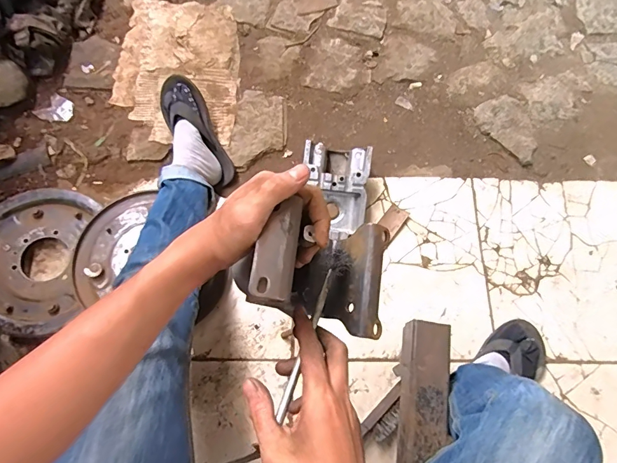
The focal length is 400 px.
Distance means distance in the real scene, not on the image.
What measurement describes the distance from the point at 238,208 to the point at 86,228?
26.12 inches

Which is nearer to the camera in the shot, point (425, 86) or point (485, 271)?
point (485, 271)

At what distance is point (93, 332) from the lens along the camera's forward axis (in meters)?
0.289

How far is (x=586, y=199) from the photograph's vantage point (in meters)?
0.903

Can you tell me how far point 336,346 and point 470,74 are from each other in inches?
35.92

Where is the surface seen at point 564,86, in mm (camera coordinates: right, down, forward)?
(631, -356, 993)

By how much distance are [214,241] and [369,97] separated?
80.1 cm

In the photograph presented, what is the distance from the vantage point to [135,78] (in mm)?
987

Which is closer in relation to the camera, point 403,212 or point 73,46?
point 403,212

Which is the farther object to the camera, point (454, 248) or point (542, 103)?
point (542, 103)

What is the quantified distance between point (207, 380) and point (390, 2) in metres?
1.045

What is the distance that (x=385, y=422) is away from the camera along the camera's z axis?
72.9 centimetres

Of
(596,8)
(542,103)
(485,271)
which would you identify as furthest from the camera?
(596,8)

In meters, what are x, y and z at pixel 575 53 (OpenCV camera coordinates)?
(0.693, -0.461, 1.044)

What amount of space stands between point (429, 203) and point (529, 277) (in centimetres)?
25.8

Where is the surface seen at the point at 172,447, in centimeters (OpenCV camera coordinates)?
(-15.4, 24.5, 45.7)

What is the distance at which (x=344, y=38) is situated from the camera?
41.53 inches

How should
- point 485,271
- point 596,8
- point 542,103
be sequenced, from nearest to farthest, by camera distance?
point 485,271 < point 542,103 < point 596,8

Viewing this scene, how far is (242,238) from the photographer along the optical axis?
11.56 inches

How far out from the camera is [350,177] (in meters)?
0.853

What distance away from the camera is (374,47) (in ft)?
3.421

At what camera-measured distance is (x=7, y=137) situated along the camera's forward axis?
0.907m

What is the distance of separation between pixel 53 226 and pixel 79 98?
333 millimetres
